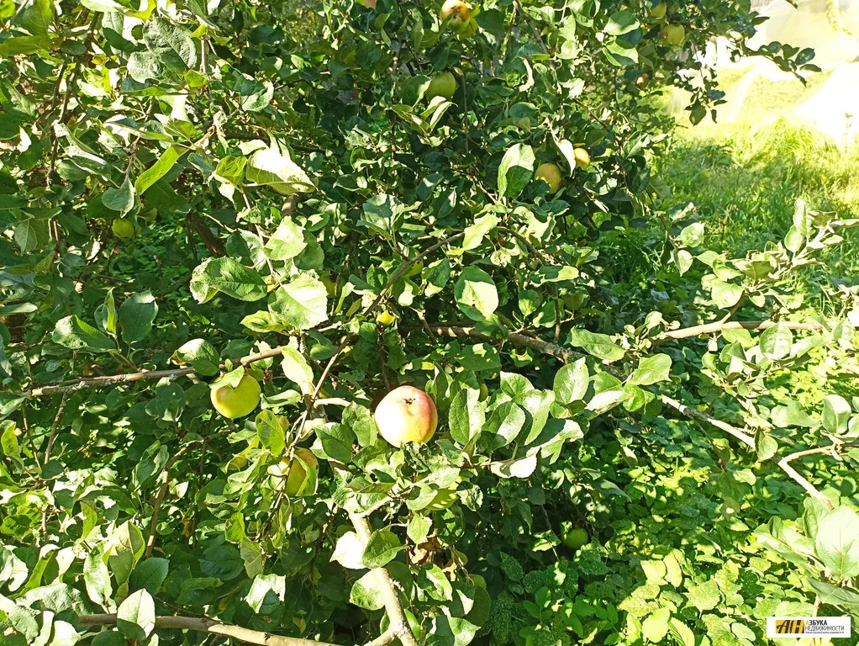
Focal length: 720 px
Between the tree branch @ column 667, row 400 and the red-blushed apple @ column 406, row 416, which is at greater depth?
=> The tree branch, I'd say.
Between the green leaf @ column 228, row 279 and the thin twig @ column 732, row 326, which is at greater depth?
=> The thin twig, I'd say.
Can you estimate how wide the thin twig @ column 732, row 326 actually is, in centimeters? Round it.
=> About 1 cm, judging by the image.
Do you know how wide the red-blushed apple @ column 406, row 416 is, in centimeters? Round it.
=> Around 7 cm across.
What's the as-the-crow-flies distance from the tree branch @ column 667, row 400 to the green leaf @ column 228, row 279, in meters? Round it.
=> It comes to 0.58 m.
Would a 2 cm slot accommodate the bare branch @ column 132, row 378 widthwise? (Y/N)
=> Y
